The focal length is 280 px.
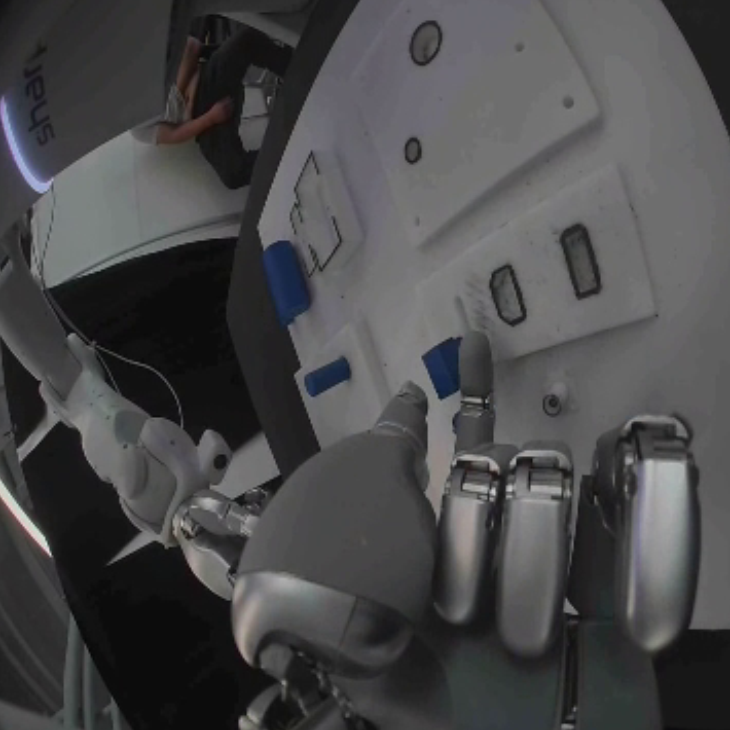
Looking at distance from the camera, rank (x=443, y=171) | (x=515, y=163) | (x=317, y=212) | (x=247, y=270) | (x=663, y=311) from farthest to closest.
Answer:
(x=247, y=270)
(x=317, y=212)
(x=443, y=171)
(x=515, y=163)
(x=663, y=311)

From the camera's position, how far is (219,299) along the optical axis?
143.4 centimetres

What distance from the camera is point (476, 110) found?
0.104 meters

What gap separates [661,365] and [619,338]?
0.020 m

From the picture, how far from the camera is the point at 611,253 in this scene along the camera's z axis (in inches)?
2.97

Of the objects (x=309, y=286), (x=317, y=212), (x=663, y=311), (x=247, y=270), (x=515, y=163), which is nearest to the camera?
(x=663, y=311)

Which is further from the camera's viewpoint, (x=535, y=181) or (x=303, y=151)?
(x=303, y=151)

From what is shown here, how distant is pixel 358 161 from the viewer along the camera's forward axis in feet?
0.591

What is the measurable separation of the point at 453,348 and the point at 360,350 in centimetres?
9.3

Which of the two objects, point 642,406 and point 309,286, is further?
point 309,286

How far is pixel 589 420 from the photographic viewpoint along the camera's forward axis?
0.102 meters

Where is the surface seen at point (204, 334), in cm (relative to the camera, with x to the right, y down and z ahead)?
(-83.6, -14.6, 136.8)

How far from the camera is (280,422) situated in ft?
1.647

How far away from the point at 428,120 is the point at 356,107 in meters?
0.072

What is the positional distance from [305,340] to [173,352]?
1.303m

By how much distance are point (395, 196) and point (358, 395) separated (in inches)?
5.07

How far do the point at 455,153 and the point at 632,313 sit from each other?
0.097 m

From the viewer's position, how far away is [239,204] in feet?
5.021

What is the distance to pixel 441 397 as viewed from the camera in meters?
0.135

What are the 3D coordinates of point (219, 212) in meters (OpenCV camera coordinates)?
(-0.845, -0.703, 1.460)

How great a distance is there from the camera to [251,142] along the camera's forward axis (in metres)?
1.337

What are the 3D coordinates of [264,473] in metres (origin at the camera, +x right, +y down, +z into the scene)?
(-0.567, 0.460, 1.462)
